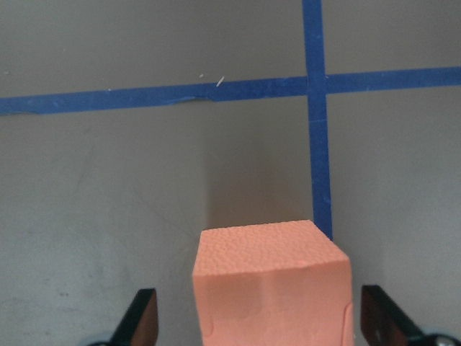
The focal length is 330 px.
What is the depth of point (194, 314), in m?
0.186
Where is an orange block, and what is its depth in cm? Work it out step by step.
Pixel: (272, 285)
Edges: (193, 283), (351, 283)
Span in the image = 351 − 193 = 158 px
True span ≈ 5.8 cm
Distance = focal length × true span ÷ span in the image = 330 × 5.8 ÷ 158 = 12.1 cm
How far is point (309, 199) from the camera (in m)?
0.180
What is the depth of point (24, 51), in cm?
16.8
